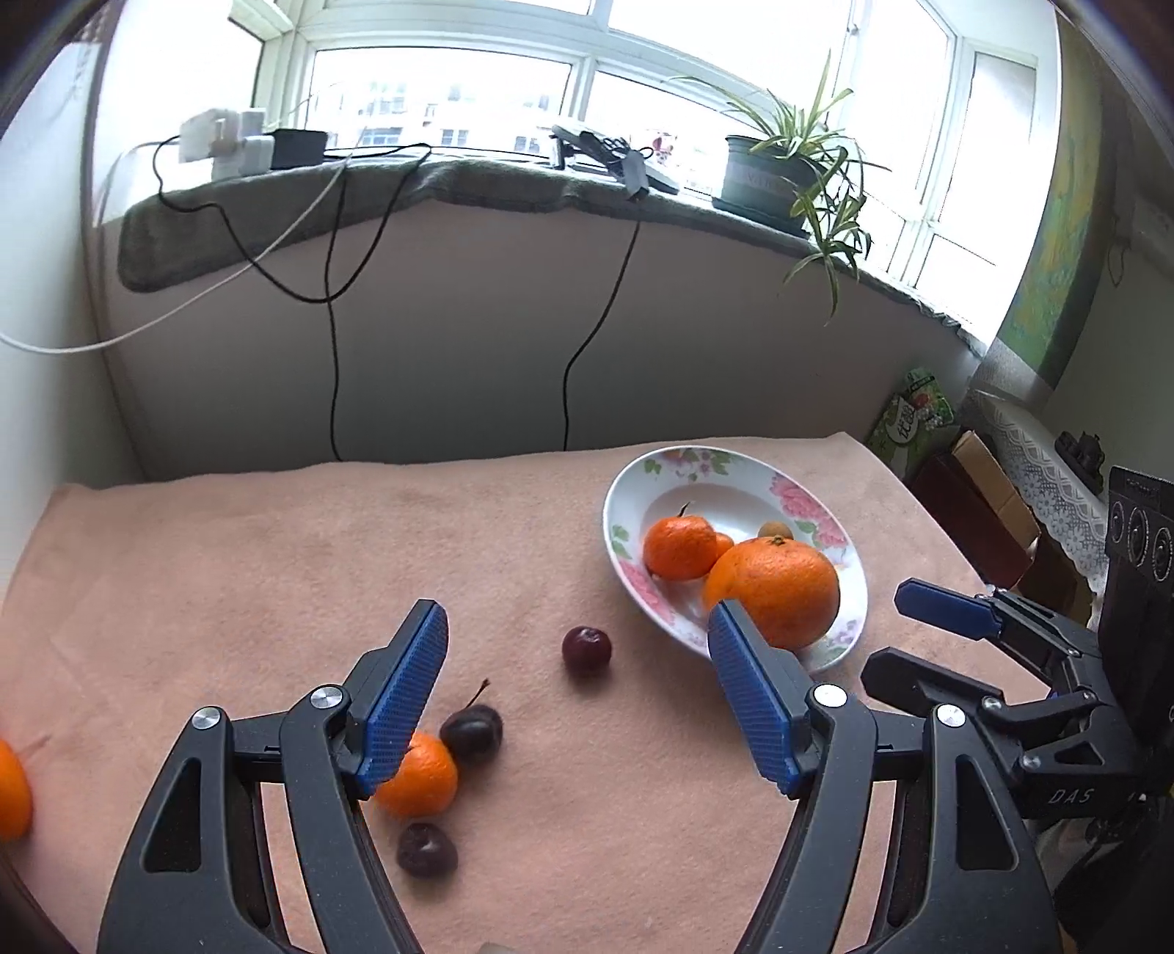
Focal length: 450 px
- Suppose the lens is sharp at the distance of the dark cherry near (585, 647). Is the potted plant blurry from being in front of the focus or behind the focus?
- behind the focus
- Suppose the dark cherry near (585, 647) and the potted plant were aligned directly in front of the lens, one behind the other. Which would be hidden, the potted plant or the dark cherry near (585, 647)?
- the potted plant
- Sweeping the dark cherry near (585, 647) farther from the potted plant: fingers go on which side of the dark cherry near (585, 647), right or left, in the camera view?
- right
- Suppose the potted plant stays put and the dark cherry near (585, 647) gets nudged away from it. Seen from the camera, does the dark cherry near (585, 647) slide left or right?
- left
